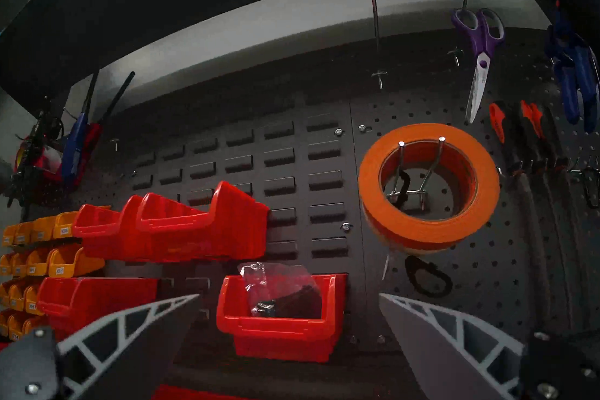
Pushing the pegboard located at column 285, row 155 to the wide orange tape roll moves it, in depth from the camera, closer
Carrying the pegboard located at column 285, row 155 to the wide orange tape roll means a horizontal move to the right in the frame.
